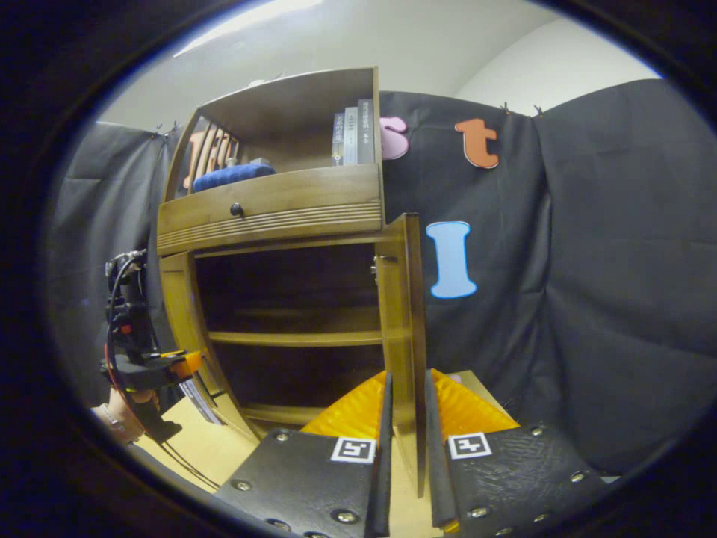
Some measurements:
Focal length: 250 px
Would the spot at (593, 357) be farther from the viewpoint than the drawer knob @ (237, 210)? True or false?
true

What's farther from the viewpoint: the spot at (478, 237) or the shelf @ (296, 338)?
spot at (478, 237)

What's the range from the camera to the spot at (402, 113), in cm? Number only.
80.4

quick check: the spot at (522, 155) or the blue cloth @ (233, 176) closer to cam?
blue cloth @ (233, 176)

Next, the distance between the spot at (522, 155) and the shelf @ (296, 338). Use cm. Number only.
114.7

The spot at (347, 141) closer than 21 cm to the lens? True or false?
false

